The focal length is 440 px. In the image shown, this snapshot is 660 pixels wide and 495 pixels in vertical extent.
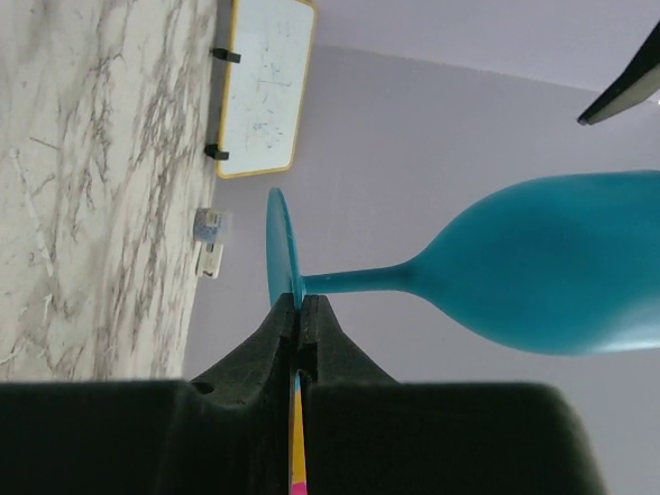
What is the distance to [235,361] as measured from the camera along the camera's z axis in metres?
0.087

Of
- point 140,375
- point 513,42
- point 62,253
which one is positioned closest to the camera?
point 62,253

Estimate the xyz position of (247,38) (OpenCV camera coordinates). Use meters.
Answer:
(-0.124, -0.313, 0.656)

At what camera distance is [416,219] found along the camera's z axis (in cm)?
89.5

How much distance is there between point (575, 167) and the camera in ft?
3.091

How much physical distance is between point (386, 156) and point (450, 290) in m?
0.765

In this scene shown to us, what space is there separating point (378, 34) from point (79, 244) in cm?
72.7

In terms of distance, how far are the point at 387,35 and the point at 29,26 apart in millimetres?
739

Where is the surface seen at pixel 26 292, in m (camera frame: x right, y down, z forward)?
(-0.172, 0.025, 0.245)

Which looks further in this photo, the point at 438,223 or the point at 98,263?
the point at 438,223

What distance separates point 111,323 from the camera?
0.389 meters

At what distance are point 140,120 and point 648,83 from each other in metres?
0.373

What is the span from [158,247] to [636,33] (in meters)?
0.846

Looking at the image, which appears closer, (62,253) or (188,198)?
(62,253)

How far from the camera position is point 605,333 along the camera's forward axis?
6.26 inches

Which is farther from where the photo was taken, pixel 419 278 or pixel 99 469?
pixel 419 278

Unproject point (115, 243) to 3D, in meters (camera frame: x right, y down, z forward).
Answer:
(-0.182, -0.004, 0.370)

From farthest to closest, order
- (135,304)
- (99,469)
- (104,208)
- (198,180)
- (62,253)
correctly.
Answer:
(198,180)
(135,304)
(104,208)
(62,253)
(99,469)

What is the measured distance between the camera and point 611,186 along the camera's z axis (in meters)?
0.173

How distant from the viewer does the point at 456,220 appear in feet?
0.579

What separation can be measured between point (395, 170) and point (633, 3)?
457 millimetres

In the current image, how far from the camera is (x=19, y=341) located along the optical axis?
0.246 m

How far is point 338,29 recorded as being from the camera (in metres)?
0.840
